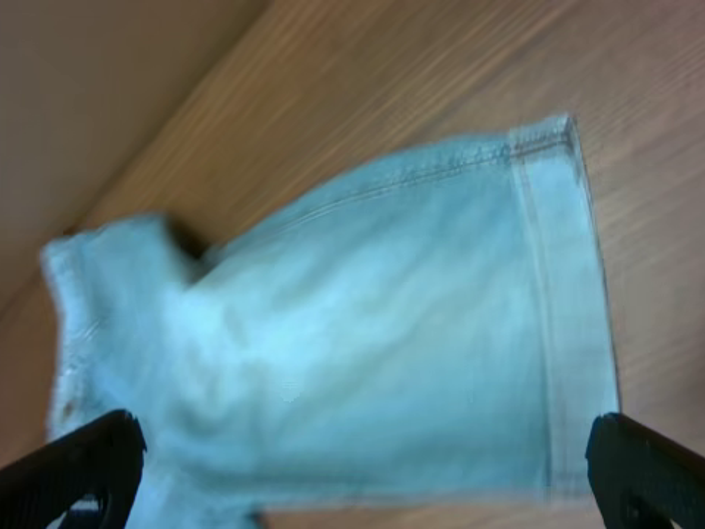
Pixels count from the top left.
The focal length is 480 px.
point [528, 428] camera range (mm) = 267
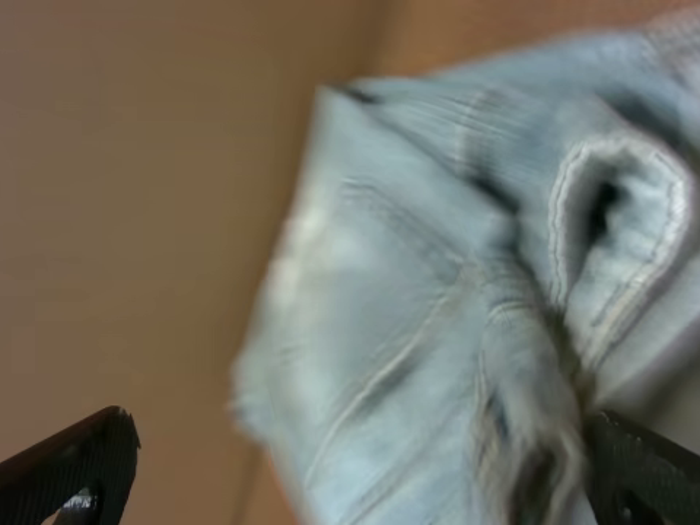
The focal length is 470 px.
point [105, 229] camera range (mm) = 287
